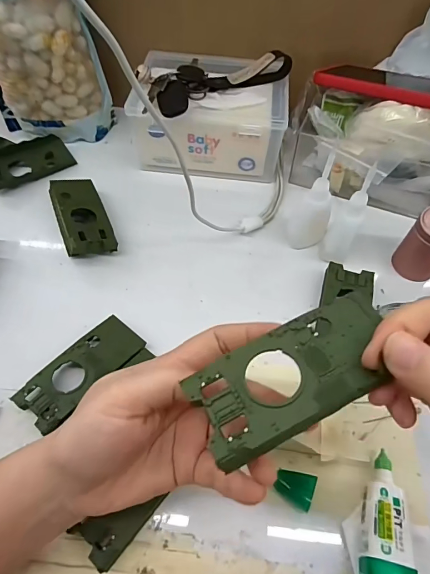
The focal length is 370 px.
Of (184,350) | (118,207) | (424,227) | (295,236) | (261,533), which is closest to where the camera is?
(184,350)

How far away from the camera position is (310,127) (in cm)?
43.1

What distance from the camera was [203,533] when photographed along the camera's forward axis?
0.858ft

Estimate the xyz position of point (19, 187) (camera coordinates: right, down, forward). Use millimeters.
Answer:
(-237, -120, 446)

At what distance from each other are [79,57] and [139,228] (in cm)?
21.2

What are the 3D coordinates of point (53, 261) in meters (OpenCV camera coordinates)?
(-0.170, -0.027, 0.388)

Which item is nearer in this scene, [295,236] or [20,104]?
[295,236]

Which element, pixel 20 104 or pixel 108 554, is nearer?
pixel 108 554

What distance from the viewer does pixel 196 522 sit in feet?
0.87

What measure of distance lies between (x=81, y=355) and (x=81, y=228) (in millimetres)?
132

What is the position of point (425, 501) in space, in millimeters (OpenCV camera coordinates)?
(158, 161, 277)

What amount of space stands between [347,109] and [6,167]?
1.357 feet

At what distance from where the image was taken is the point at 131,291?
0.37 meters

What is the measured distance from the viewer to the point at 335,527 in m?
0.27

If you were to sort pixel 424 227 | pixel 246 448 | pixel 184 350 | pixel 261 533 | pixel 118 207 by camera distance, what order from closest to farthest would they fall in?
1. pixel 246 448
2. pixel 184 350
3. pixel 261 533
4. pixel 424 227
5. pixel 118 207

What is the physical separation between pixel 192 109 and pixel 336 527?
1.341 ft

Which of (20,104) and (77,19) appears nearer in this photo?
(77,19)

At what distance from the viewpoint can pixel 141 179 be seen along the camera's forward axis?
1.640ft

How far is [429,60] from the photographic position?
1.389 feet

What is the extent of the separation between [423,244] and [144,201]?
1.061 ft

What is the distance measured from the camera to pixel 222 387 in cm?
17.4

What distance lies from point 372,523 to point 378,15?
1.726 ft

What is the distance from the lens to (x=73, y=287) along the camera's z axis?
1.218 feet
